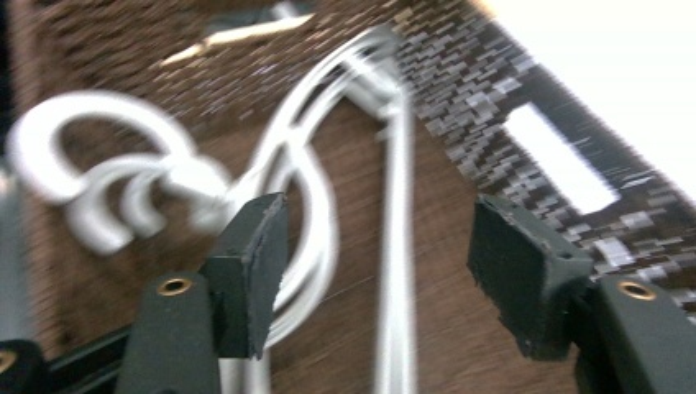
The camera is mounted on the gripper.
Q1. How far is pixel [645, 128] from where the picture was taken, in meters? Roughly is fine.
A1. about 0.39 meters

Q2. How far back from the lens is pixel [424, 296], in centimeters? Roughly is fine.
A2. about 25 centimeters

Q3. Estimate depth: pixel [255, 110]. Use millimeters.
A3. about 311 millimeters

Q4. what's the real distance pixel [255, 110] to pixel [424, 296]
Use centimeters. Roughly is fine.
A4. about 21 centimeters

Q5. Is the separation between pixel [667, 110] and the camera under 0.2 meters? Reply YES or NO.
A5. NO

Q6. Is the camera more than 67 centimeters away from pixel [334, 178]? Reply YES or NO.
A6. NO

